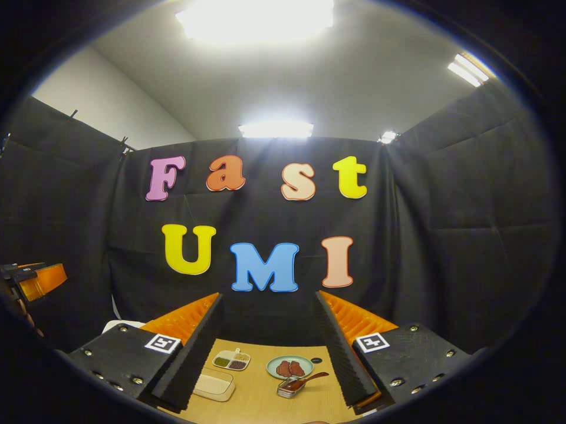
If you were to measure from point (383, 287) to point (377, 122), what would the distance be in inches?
107.87

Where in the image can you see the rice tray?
[214,384]

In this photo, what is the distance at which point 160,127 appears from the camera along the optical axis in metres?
2.003

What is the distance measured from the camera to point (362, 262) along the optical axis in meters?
0.882

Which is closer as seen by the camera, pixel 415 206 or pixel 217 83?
pixel 415 206

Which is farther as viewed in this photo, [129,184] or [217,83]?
[217,83]

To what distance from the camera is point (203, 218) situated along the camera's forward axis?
0.906m

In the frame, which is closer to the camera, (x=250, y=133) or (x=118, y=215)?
(x=118, y=215)

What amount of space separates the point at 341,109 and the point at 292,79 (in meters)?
0.887

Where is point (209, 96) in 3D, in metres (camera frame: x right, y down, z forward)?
(-0.913, -1.722, 1.885)

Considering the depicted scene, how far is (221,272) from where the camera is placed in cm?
86.0

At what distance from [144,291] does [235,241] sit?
675mm

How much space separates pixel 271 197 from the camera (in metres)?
0.959

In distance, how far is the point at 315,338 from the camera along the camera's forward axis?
32.05 inches

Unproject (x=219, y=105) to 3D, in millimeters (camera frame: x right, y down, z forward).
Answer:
(-847, -1679, 2120)

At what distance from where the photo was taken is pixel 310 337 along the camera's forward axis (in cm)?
81.7

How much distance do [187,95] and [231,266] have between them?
2424 millimetres

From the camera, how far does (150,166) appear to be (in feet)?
3.117
